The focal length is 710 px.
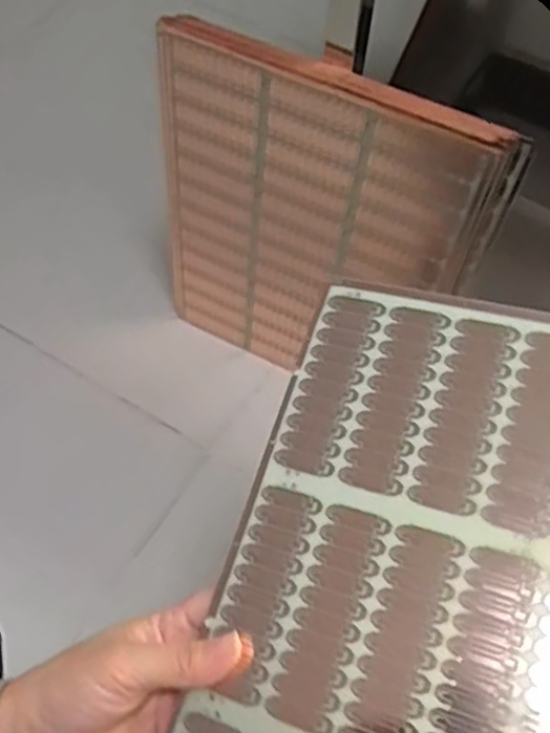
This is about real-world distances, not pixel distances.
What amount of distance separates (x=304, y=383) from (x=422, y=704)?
16.1cm

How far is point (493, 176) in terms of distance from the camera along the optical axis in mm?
664

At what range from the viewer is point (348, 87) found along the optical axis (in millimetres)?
656

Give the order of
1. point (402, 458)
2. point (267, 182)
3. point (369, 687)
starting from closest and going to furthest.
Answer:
point (369, 687)
point (402, 458)
point (267, 182)

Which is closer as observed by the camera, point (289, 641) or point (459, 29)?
point (289, 641)

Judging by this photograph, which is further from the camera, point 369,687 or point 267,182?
point 267,182

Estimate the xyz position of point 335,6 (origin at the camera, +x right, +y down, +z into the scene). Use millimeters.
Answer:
(51, -305, 623)

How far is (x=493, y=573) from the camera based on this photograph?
31.6cm

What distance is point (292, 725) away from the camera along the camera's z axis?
1.001ft

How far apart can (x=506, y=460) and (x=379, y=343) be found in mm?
87

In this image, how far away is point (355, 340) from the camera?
0.376 m

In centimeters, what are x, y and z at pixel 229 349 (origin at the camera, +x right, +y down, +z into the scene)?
(-6.8, -2.4, 105.3)

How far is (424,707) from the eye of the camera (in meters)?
0.298

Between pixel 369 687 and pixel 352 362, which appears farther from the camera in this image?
pixel 352 362

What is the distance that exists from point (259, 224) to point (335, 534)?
550 mm

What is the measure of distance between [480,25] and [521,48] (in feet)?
0.257

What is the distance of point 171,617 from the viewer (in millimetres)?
344

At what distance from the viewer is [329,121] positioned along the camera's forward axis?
68.5 centimetres

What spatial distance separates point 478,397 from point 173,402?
2.581 feet

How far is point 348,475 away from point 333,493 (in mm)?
12

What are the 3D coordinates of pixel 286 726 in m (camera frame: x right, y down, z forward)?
(0.005, 0.158, 0.306)

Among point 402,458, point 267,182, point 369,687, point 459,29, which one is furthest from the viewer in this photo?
point 459,29

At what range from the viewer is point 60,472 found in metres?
1.366
